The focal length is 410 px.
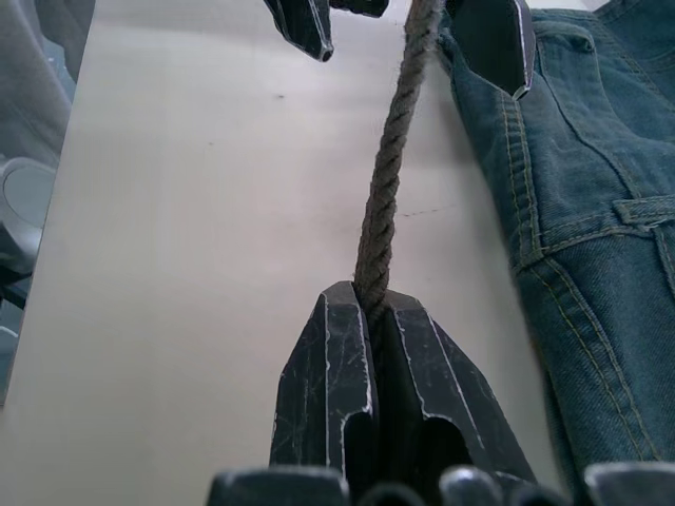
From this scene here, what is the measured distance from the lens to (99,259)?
0.562 ft

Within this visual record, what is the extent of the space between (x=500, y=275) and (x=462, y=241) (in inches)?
0.94

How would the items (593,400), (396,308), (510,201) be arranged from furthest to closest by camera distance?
(510,201), (593,400), (396,308)

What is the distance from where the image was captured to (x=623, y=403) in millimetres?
154

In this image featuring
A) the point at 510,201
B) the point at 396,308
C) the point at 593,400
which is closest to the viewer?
the point at 396,308

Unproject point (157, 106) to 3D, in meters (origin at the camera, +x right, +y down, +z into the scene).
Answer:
(-0.095, -0.079, 0.220)

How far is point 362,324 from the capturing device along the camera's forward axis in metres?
0.072

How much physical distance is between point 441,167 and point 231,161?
4.44 inches

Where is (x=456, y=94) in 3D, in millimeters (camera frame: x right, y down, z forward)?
(76, -102, 260)

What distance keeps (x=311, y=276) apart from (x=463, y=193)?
98 mm

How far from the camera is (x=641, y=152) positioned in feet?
0.762

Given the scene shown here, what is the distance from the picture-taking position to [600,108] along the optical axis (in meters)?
0.263

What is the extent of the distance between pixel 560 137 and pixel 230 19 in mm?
216

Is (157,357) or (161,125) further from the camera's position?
(161,125)

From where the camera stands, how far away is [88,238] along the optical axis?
0.576 feet

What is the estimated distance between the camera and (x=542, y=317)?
0.177m

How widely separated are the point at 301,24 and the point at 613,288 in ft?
0.535

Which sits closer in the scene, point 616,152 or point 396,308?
point 396,308

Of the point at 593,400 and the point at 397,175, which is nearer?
the point at 397,175

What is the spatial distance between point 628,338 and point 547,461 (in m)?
0.059

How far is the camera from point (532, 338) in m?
0.183

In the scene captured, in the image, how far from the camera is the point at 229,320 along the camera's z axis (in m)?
0.165

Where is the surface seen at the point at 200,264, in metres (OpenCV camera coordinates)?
(-0.057, 0.004, 0.177)
